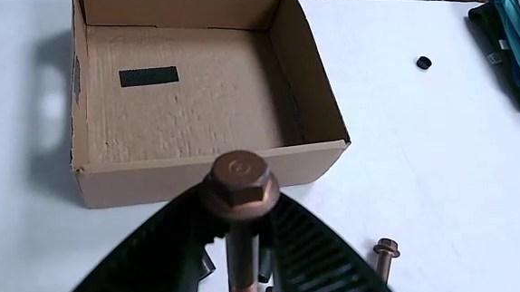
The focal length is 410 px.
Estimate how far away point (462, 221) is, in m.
0.365
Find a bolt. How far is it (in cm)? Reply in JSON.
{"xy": [242, 176], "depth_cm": 11.3}
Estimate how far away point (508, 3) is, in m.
0.496
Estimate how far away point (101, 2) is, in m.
0.357
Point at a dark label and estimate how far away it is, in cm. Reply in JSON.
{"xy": [149, 76], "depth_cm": 36.1}
